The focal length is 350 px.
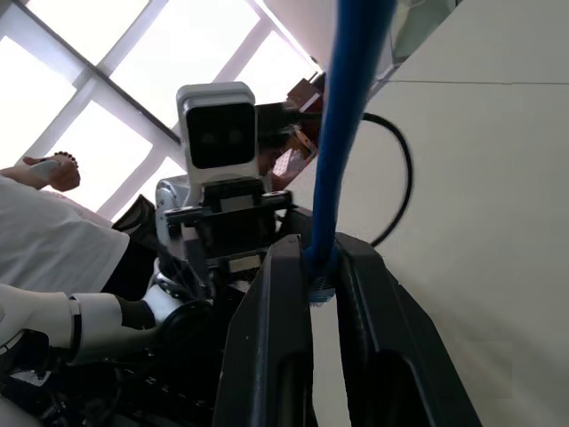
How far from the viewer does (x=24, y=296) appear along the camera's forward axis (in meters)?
0.311

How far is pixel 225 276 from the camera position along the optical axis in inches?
8.16

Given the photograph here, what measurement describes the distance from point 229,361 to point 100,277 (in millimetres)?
1025

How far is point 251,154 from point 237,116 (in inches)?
1.09

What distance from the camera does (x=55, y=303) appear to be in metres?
0.326

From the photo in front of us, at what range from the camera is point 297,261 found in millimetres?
76

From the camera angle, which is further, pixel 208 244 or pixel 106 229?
pixel 106 229

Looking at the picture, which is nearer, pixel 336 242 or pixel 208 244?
pixel 336 242

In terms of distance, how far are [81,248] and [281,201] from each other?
934mm

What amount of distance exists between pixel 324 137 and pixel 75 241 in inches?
41.99

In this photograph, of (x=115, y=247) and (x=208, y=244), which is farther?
(x=115, y=247)

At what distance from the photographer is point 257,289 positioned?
71 mm

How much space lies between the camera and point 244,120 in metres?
0.204

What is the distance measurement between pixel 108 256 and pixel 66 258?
0.102m

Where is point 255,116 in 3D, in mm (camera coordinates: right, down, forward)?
(-15, -57, 205)

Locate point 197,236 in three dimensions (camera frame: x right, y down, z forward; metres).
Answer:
(-0.048, 0.013, 0.204)

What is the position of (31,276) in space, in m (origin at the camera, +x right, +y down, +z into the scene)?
(-0.632, 0.159, 0.878)

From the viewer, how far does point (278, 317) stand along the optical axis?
6.3 cm

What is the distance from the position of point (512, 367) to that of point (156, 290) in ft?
1.096

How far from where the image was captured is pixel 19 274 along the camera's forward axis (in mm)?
860

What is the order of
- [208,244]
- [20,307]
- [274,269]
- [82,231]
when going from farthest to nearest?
[82,231], [20,307], [208,244], [274,269]

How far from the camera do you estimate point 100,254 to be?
3.193 ft

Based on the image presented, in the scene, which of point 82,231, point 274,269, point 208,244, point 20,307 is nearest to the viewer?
point 274,269
